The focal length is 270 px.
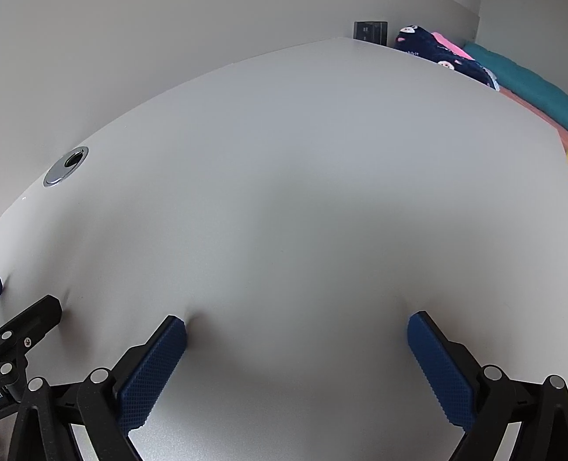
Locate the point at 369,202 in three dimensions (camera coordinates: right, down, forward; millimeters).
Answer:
(51, -17, 154)

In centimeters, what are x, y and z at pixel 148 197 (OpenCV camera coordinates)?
(-9.4, -2.4, 17.0)

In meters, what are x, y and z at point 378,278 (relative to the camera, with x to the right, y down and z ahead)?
(0.045, 0.023, 0.123)

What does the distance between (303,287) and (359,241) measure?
0.040m

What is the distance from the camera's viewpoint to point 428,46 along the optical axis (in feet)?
1.659

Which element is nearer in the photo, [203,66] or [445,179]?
[445,179]

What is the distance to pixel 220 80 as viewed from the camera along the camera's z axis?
0.306 m

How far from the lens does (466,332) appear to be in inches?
3.93

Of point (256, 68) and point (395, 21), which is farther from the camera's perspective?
point (395, 21)

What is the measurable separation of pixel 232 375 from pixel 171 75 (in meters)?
0.360

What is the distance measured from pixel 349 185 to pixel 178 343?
0.432 ft

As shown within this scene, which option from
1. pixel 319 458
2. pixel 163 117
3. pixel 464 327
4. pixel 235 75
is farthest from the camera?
pixel 235 75

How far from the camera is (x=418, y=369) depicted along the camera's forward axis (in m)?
0.093

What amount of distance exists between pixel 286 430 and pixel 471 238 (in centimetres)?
14.4

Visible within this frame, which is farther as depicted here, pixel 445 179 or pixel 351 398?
pixel 445 179

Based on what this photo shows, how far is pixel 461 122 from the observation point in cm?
22.6

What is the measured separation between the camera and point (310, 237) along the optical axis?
14.1cm

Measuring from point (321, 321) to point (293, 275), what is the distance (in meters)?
0.026

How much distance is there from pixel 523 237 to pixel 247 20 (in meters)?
0.440

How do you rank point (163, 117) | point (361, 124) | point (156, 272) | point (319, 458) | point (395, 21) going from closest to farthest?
point (319, 458) → point (156, 272) → point (361, 124) → point (163, 117) → point (395, 21)

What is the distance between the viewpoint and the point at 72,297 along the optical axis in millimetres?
123

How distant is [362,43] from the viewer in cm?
43.7

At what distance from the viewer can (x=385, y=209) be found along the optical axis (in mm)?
150
